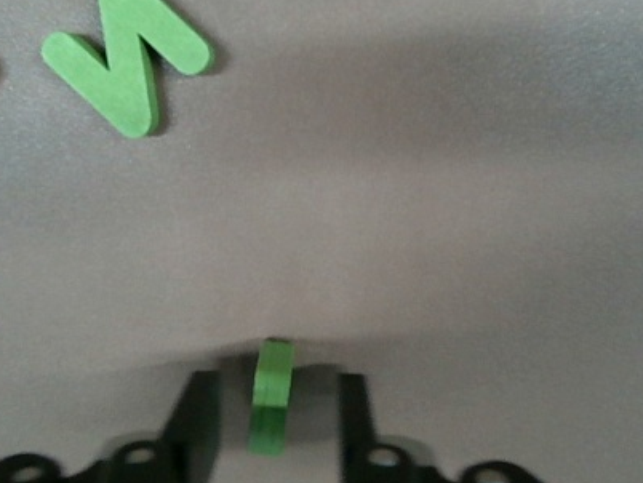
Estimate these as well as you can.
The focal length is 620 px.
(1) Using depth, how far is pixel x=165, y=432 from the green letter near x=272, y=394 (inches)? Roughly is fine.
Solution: 1 inch
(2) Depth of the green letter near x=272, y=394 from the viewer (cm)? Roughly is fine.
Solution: 15 centimetres
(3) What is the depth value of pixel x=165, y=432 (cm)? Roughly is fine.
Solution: 13 centimetres
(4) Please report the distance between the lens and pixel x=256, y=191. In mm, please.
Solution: 155 millimetres
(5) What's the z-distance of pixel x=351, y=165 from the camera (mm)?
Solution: 153 millimetres
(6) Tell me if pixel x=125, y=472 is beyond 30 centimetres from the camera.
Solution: no
